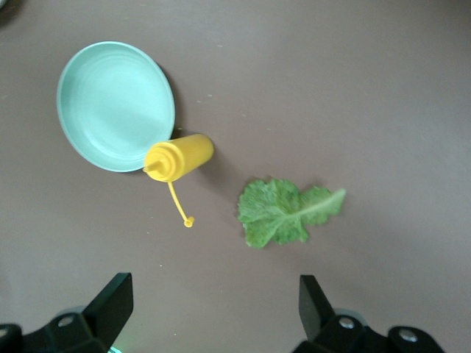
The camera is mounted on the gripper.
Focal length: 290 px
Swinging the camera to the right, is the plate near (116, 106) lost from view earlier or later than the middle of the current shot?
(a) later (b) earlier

(b)

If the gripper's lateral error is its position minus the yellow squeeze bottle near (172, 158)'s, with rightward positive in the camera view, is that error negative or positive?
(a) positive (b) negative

(a)

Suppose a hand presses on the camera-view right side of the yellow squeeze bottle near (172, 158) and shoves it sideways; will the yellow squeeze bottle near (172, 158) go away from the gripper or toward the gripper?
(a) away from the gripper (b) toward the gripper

(a)

